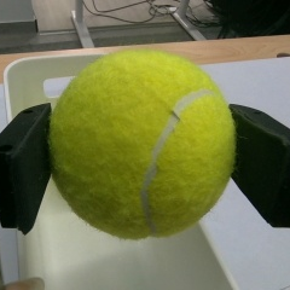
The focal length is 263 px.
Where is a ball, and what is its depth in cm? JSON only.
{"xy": [141, 141], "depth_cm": 6.3}
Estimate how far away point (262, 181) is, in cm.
8.3
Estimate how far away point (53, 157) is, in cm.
7.9
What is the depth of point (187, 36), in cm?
190.2
